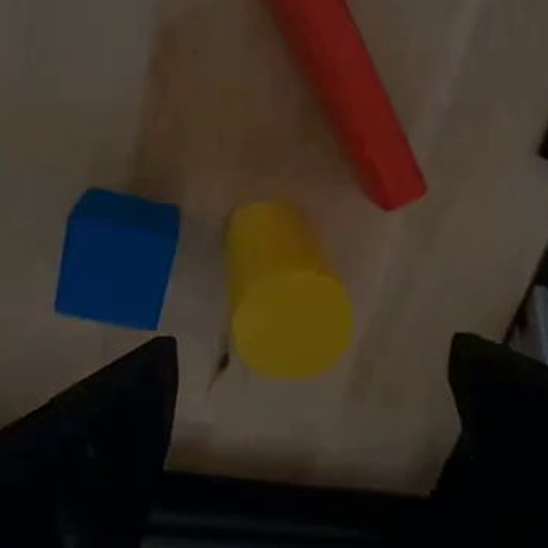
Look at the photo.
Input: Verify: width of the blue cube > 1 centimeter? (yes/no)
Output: yes
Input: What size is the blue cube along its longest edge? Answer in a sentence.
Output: The estimated length of the blue cube is 3.9 centimeters.
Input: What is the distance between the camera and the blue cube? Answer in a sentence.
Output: The blue cube lies at roughly 13.6 centimeters from the camera.
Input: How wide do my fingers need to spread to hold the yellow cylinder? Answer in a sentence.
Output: The yellow cylinder is roughly 2.6 centimeters across.
